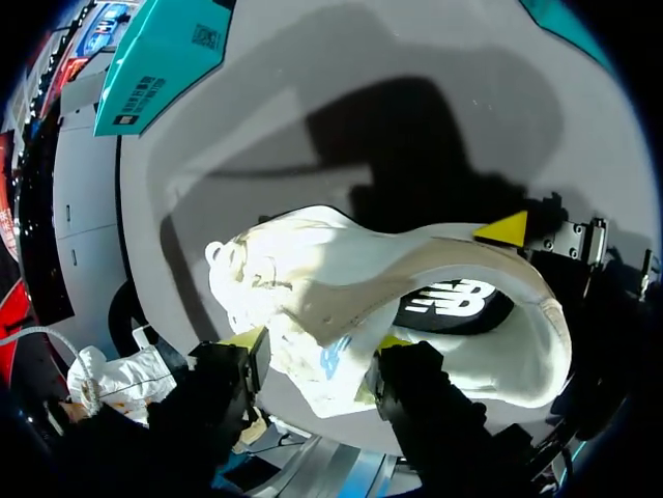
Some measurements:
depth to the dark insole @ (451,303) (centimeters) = 12.2
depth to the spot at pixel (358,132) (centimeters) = 15.9
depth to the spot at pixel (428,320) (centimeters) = 13.2
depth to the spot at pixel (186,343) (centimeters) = 42.7
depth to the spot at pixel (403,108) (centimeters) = 13.8
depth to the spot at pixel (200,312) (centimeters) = 34.0
